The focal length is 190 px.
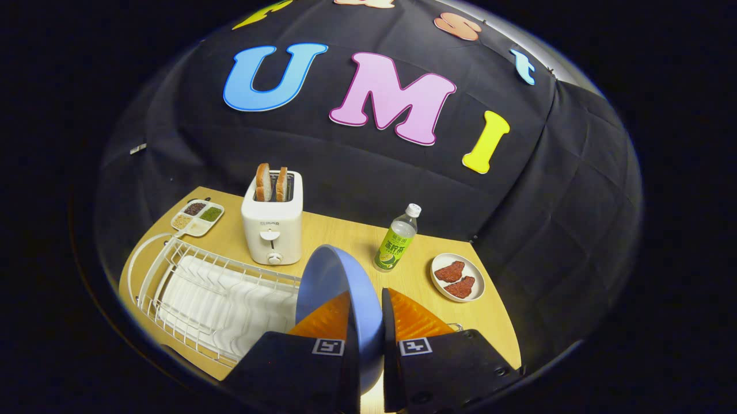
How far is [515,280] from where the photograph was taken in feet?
2.296

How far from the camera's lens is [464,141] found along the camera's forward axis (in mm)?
567

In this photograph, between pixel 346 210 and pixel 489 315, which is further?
pixel 346 210

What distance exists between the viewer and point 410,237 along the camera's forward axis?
1.290ft

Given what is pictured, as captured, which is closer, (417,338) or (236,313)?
(417,338)

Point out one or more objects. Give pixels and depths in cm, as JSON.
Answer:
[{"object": "bench", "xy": [345, 236], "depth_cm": 54.6}]

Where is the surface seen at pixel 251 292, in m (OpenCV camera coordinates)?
(-0.242, 0.176, 0.285)

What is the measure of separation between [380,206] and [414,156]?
24.0cm

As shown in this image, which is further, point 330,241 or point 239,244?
point 330,241

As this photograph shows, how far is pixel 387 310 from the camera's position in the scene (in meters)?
0.104

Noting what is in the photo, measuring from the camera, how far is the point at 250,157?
19.33 inches

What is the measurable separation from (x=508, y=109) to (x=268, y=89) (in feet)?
2.845

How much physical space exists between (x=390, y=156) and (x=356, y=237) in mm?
308

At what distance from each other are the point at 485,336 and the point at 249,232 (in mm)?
622

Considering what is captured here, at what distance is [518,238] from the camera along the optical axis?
0.731 metres

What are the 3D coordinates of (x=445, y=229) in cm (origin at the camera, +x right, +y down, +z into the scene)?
(33.8, 7.9, 83.5)

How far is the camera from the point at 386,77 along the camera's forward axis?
1.300 ft

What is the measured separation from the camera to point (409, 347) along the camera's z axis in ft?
0.195
